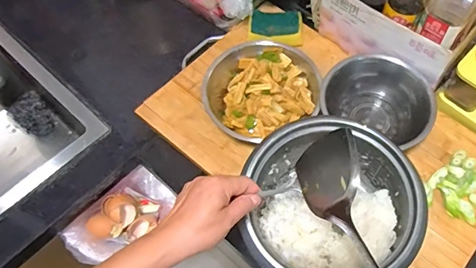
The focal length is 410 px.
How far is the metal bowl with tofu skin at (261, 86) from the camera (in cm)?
67.3
